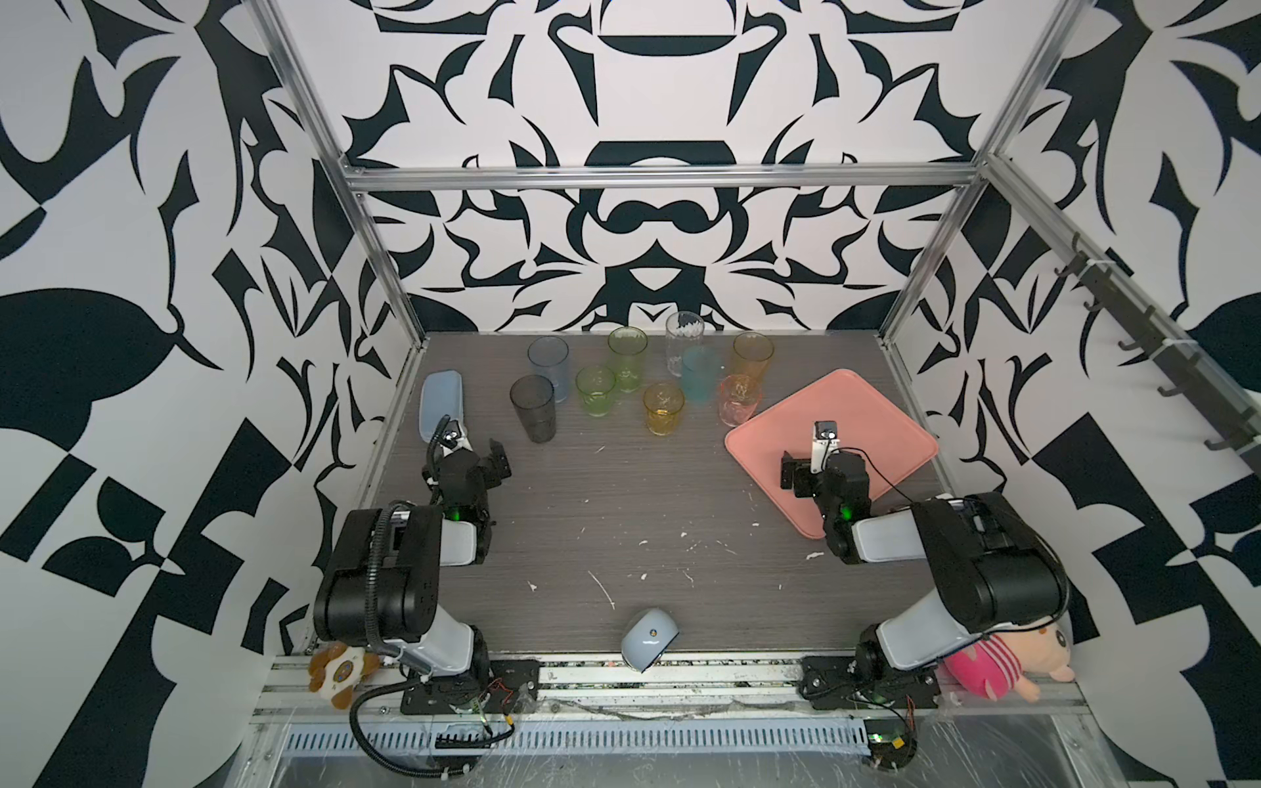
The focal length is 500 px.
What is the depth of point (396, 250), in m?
1.093
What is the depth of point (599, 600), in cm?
84.1
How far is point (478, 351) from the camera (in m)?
1.278
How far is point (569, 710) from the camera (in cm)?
73.6
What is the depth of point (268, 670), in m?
0.772
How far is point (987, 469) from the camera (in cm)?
94.3
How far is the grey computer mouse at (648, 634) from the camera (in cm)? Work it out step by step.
Endpoints: (624, 658), (672, 611)
Physical size ≈ 9.5 cm
Apparent size = √((672 - 624)² + (658 - 611)²) = 67 px
Distance from the camera = focal length × physical size / apparent size = 500 × 9.5 / 67 = 70.9 cm
